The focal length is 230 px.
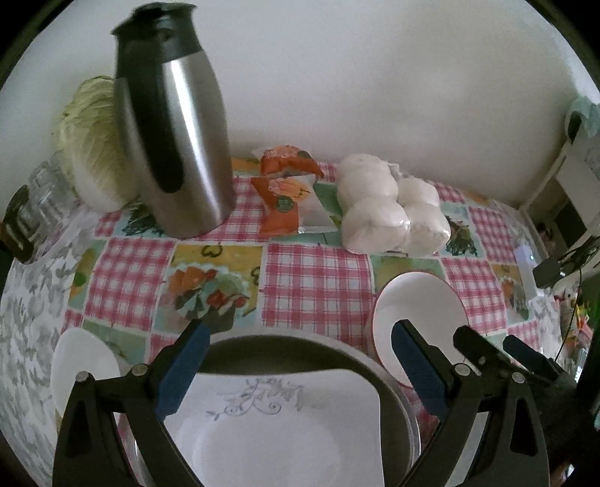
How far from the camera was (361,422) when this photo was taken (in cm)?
13.8

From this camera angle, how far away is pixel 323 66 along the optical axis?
252 millimetres

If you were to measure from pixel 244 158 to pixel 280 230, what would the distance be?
0.19 meters

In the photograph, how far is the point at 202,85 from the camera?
151 millimetres

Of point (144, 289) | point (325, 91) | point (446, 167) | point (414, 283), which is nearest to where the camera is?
point (414, 283)

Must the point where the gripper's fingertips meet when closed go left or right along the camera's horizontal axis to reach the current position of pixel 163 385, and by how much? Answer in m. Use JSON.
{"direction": "left", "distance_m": 0.046}

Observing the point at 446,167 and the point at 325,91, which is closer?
the point at 325,91

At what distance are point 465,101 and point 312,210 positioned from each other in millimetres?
362

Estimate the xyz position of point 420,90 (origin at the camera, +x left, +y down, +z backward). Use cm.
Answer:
(-20.0, -27.5, -26.5)

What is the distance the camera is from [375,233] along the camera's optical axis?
0.23 meters

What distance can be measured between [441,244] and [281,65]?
0.34 meters

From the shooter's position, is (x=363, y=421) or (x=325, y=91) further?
(x=325, y=91)

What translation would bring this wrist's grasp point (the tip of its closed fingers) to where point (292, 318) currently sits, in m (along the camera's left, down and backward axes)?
(0.006, 0.028, -0.102)

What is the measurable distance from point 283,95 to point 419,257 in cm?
31.5

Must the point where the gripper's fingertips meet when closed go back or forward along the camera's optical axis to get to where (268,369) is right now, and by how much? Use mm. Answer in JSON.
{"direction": "forward", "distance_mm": 31}

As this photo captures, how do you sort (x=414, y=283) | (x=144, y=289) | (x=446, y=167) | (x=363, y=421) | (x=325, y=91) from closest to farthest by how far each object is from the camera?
(x=363, y=421)
(x=414, y=283)
(x=144, y=289)
(x=325, y=91)
(x=446, y=167)

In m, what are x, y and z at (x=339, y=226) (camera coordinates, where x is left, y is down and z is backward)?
(-0.053, -0.042, -0.299)

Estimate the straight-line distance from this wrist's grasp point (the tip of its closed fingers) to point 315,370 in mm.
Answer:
63

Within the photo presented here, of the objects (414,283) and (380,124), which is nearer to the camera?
(414,283)

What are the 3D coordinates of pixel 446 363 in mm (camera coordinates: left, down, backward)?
(-57, 41, -68)

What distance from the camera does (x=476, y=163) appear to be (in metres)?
0.36

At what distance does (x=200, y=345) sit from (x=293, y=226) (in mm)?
191

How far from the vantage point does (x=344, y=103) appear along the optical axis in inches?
11.94

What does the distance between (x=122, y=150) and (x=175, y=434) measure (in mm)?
310

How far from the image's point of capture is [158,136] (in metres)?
0.12

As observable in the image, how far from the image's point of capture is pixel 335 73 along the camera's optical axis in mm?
262

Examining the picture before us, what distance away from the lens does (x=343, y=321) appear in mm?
236
